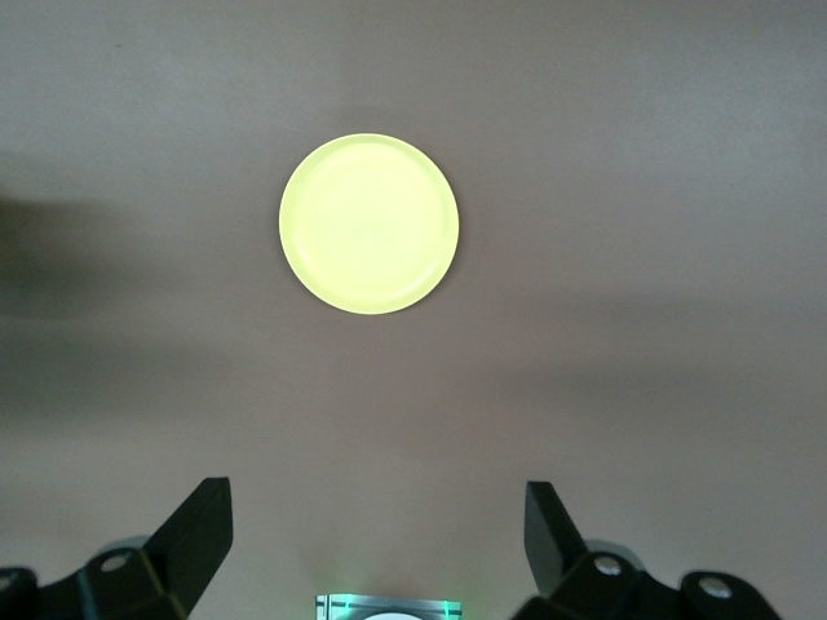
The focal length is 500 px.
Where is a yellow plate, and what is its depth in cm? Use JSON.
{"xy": [368, 218], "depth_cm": 52.2}
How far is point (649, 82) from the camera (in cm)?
48.9
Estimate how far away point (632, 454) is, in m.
0.570
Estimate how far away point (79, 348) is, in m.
0.561
